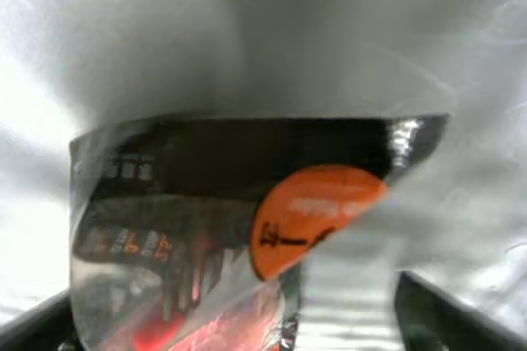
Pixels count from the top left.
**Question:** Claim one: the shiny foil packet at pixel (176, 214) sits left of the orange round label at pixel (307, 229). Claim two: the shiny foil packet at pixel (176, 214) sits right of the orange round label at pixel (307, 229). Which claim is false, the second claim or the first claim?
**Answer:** the second claim

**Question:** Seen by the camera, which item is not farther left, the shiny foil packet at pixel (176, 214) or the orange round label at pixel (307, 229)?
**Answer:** the orange round label

